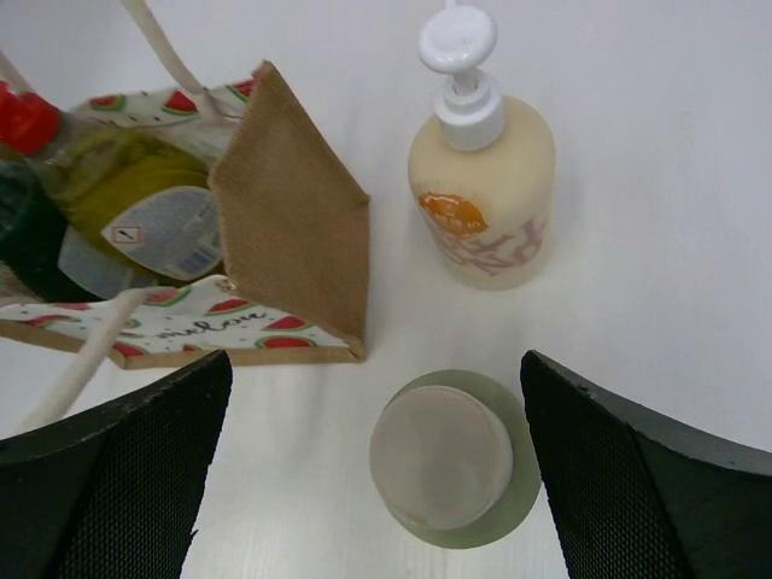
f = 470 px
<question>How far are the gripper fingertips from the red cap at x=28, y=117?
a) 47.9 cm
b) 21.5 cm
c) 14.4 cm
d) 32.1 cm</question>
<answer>b</answer>
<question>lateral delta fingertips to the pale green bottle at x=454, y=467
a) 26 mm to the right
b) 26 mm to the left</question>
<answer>a</answer>
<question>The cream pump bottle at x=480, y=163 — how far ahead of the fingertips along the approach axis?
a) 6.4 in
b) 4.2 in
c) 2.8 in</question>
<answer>b</answer>
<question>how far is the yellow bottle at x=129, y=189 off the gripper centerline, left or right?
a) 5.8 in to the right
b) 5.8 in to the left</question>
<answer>b</answer>
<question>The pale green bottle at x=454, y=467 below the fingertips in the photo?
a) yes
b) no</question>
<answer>a</answer>
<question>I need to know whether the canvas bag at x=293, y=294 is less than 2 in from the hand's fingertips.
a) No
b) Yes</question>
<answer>a</answer>
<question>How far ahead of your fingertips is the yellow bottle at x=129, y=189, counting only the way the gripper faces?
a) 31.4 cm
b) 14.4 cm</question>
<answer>b</answer>
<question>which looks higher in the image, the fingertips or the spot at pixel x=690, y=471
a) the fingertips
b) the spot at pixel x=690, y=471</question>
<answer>a</answer>
